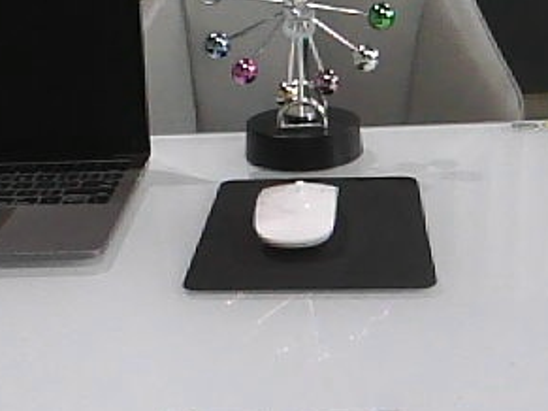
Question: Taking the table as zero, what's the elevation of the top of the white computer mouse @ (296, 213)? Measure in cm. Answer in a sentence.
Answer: Measured up from the table, the highest point of the white computer mouse @ (296, 213) is at 2.6 cm.

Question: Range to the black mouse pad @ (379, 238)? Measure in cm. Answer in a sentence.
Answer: The range from the camera to the black mouse pad @ (379, 238) is 65.5 cm.

